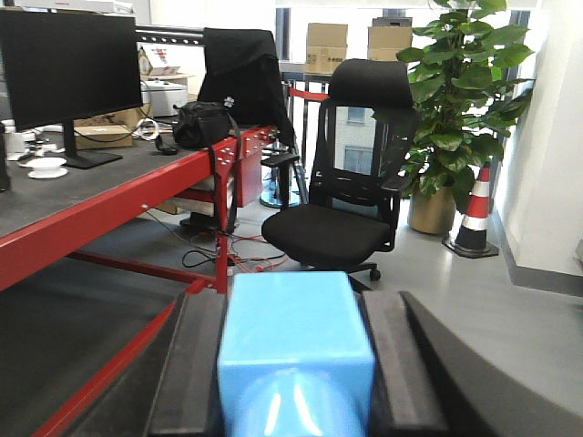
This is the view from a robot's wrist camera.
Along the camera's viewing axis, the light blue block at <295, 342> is 8 cm out.
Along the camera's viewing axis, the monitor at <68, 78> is 132 cm out.
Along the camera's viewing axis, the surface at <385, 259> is 238 cm out.
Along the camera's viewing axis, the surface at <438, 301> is 203 cm out.
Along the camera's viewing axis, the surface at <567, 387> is 155 cm out.
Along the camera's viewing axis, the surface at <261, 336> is 8 cm out.
